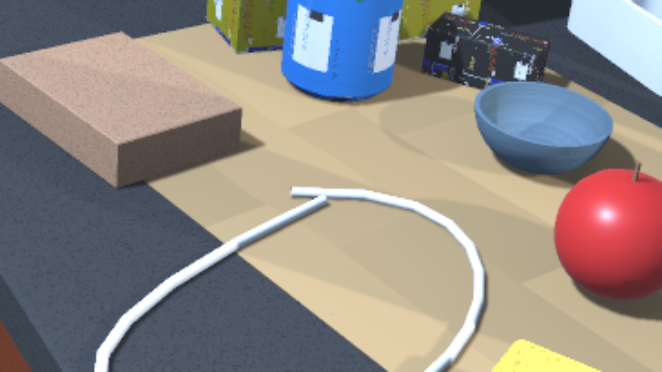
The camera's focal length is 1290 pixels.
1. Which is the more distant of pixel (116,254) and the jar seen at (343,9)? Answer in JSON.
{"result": "jar seen at (343,9)"}
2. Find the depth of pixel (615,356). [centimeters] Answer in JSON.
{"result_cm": 58.7}
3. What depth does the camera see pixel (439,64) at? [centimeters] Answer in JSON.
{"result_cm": 82.1}
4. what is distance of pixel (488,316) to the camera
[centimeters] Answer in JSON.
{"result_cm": 60.5}
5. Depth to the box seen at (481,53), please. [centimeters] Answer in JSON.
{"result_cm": 80.6}
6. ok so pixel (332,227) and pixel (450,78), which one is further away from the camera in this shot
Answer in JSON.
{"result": "pixel (450,78)"}
